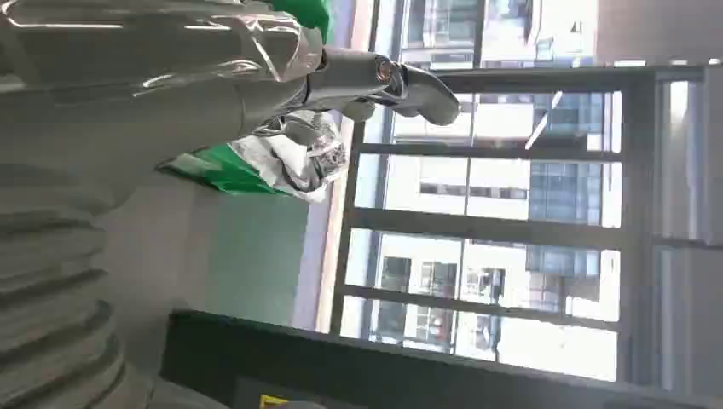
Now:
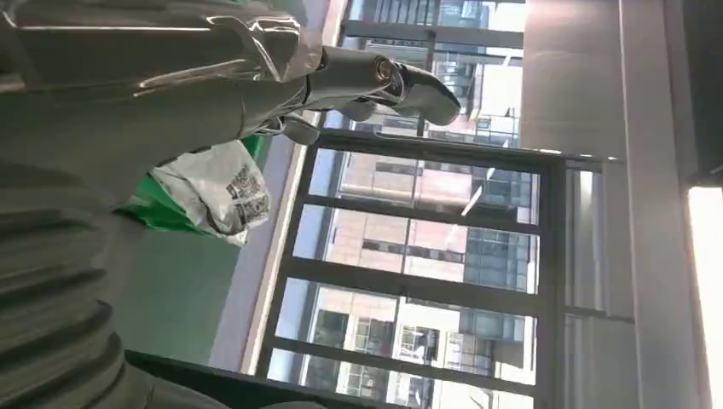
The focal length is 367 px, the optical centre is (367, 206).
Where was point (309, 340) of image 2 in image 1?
[377, 285]
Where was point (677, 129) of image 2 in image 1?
out of view
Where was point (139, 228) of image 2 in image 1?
[212, 193]
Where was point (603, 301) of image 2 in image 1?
[700, 229]
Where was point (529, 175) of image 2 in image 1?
[601, 97]
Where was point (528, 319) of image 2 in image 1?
[605, 253]
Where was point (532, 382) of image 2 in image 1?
[614, 317]
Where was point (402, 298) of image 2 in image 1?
[466, 240]
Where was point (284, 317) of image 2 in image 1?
[352, 265]
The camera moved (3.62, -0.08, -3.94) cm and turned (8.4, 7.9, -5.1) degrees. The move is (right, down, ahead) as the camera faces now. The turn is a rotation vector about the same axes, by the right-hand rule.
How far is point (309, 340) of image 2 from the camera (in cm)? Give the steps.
Match in image 1: (377, 285)
Lens distortion: small
Corrected for the turn = (377, 285) rotated by (-8.4, -7.9, 5.1) degrees = (316, 343)
Shift in x = 316 − 309 = 7 px, too small to triangulate
Depth by eye ≈ 193.3 cm
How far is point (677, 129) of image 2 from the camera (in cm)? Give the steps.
Match in image 1: out of view, so can't triangulate
Depth by eye ≈ 171.0 cm
